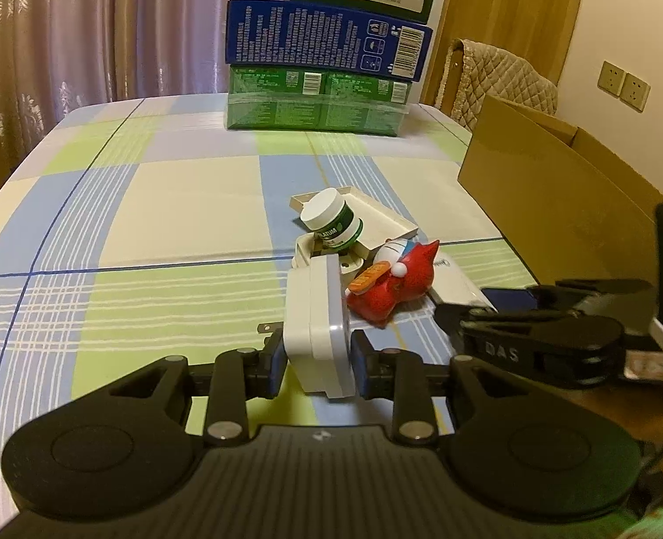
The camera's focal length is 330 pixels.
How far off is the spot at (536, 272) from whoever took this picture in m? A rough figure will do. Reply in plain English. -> In this image, the depth of the spot at (536, 272) is roughly 0.29 meters.
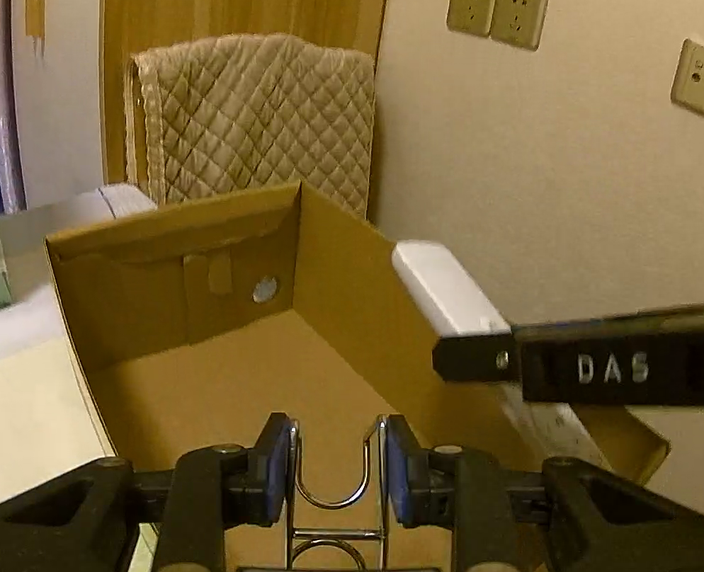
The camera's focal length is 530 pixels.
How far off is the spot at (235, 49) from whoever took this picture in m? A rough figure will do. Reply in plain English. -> In this image, the depth of the spot at (235, 49) is roughly 0.66 meters.
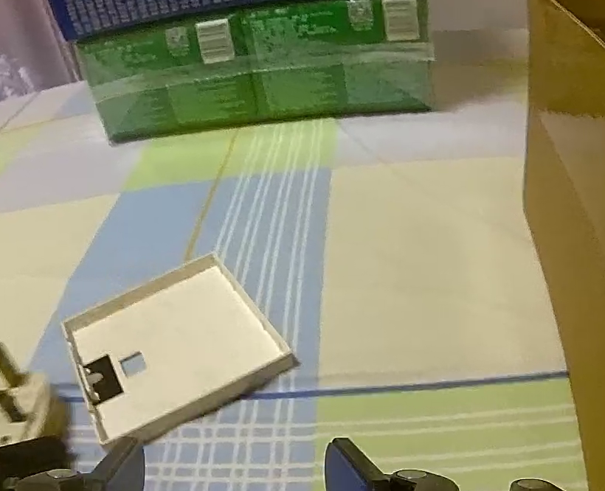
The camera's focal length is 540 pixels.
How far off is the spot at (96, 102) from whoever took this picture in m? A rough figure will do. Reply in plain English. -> In this image, the depth of the spot at (96, 102) is roughly 0.41 meters.
